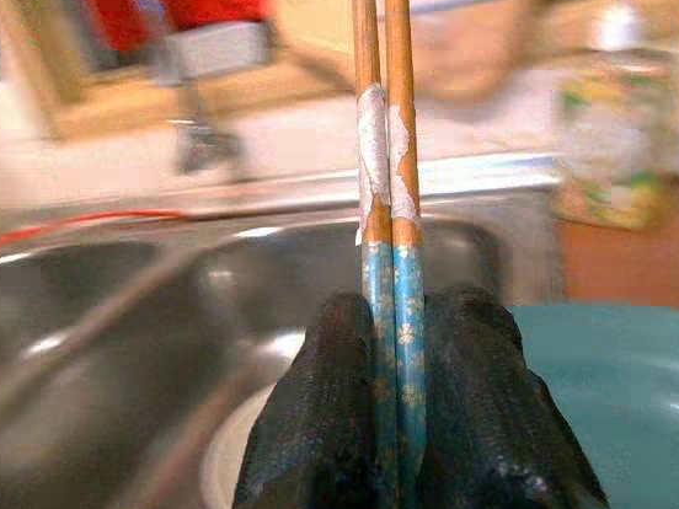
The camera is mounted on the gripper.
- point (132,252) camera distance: 63.7 centimetres
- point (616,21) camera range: 33.6 centimetres
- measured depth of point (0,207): 83.2 centimetres
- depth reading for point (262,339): 57.0 centimetres
